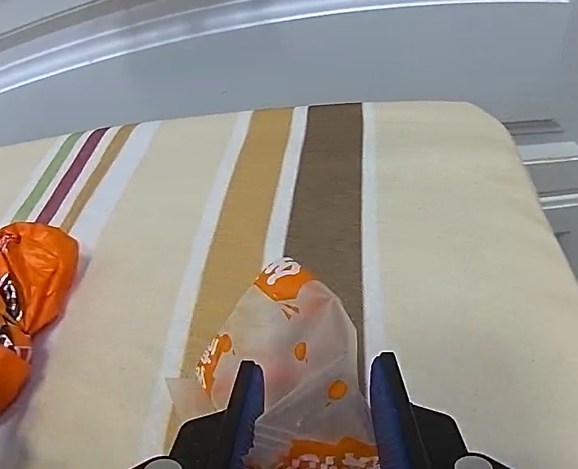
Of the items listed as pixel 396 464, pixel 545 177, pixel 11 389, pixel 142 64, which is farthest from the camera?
pixel 545 177

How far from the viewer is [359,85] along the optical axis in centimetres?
37.8

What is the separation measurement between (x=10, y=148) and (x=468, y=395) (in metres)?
0.332

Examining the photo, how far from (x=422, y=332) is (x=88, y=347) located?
12.1cm

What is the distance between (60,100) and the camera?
15.08 inches

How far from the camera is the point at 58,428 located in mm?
152

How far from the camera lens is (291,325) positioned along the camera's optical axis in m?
0.117

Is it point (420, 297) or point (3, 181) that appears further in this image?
point (3, 181)

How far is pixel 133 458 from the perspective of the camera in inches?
5.53

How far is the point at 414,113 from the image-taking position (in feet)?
0.825

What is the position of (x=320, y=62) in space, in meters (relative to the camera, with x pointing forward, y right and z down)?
(0.366, 0.023, -0.131)

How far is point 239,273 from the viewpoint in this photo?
0.190m

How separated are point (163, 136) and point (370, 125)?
0.381 ft

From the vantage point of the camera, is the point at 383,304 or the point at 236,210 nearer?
the point at 383,304

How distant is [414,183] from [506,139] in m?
0.060

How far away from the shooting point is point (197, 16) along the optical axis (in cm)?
34.2

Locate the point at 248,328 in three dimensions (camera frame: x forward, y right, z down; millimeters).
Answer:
(125, -10, 24)

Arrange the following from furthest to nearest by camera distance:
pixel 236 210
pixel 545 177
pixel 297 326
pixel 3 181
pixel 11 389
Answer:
pixel 545 177 > pixel 3 181 > pixel 236 210 > pixel 11 389 > pixel 297 326

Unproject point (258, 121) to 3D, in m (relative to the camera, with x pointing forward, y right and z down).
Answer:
(0.269, -0.017, -0.062)

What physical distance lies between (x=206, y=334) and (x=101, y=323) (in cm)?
4.6

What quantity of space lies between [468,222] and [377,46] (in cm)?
21.7

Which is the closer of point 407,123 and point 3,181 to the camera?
point 407,123

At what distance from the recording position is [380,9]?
0.335m
